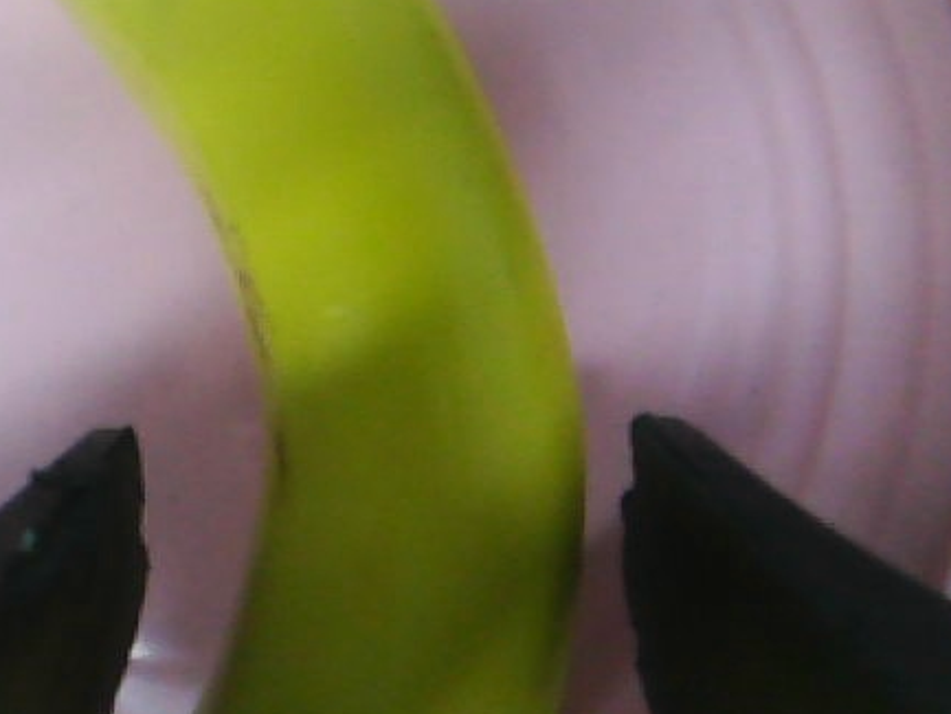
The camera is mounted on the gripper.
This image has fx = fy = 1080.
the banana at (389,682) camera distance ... 4 inches
